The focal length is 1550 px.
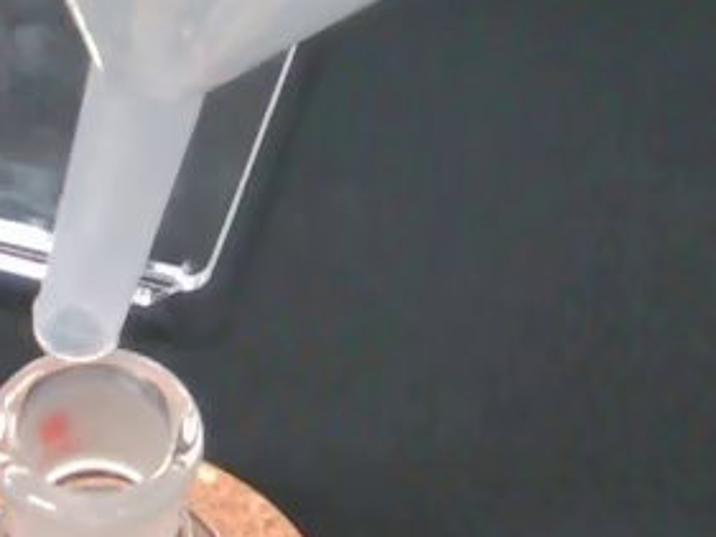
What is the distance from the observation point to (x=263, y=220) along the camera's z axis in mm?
361

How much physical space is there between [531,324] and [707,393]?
42 millimetres

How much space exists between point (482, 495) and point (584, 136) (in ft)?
0.339

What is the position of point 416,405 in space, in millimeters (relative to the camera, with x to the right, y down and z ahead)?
(13, 30, 340)

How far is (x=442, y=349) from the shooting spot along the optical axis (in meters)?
0.349

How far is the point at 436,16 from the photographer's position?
1.316 feet

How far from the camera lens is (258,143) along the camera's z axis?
0.373 m

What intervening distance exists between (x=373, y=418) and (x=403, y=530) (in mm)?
28

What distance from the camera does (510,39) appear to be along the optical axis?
0.398 m

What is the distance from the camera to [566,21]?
403mm

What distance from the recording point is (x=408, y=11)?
1.316ft

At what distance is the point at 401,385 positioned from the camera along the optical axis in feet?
1.123

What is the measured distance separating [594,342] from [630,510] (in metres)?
0.043

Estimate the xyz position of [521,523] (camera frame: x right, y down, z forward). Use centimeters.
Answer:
(3.5, 5.4, 32.5)

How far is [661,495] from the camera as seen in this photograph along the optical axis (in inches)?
13.04

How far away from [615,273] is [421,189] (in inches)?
1.97

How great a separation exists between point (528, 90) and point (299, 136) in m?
0.060

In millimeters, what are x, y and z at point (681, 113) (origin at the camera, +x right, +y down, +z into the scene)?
(81, -39, 391)
